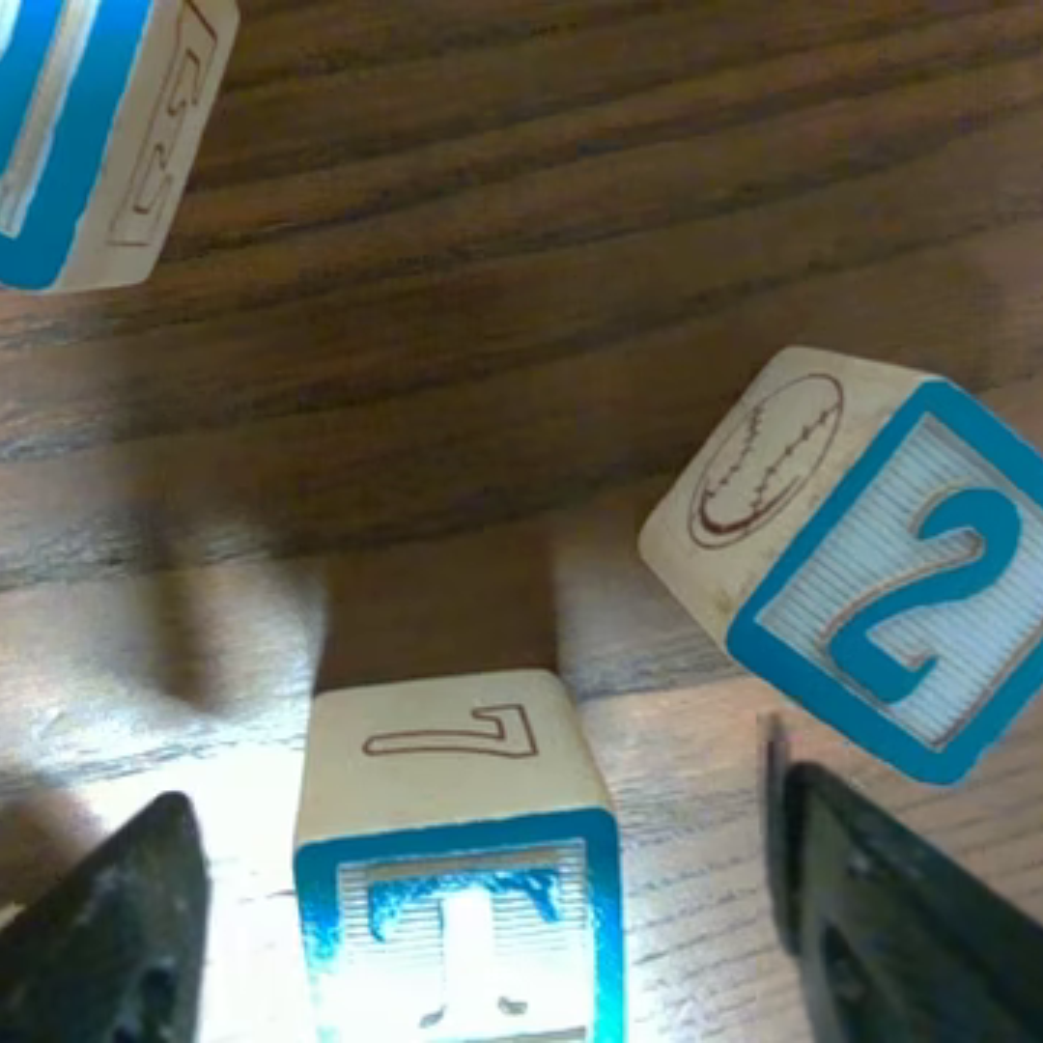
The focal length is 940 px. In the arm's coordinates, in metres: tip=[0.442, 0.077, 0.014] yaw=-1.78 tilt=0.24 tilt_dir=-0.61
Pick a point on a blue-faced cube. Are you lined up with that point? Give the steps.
Blue-faced cube: at (456, 835)
Where the gripper would land: (467, 862)
Gap right in the picture ≈ -0.001 m
Gap up in the picture ≈ 0.007 m
Picture right, in the arm's axes = (cos(yaw), sin(yaw)) = (cos(-1.78), sin(-1.78)) = (-0.208, -0.978)
Picture up, in the arm's axes = (-sin(yaw), cos(yaw)) = (0.978, -0.208)
Move = gap right × picture right + gap up × picture up = -0.001 × (-0.208, -0.978) + 0.007 × (0.978, -0.208) = (0.007, 0.000) m
Goal = tip + move = (0.442, 0.077) + (0.007, 0.000) = (0.449, 0.077) m
Length of the move = √(0.007² + 0.000²) = 0.007 m
Lined up (within 0.02 m)? 0.007 < 0.02, so yes
